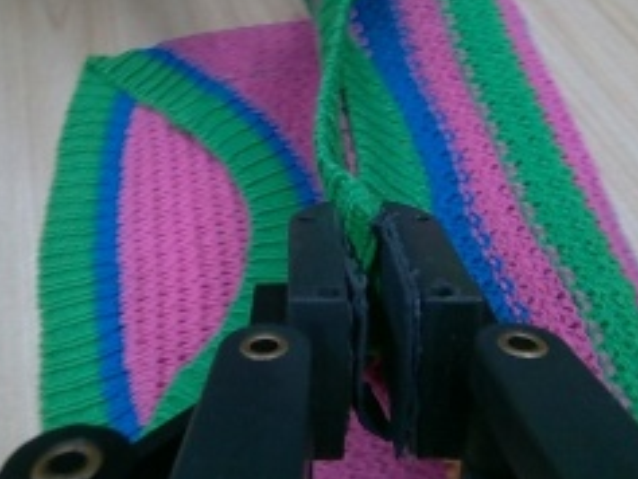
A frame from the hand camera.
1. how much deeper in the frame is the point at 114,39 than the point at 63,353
56 mm, approximately.
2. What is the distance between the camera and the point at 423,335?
74 mm, roughly.
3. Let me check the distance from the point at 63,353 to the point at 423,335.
124 mm
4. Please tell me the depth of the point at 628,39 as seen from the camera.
Looks like 221 mm.
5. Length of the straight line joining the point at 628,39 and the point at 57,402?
Roughly 233 mm.
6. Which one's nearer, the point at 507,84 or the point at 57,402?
The point at 57,402 is in front.
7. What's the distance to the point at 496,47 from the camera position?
Close to 207 mm.
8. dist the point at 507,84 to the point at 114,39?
About 146 mm apart.
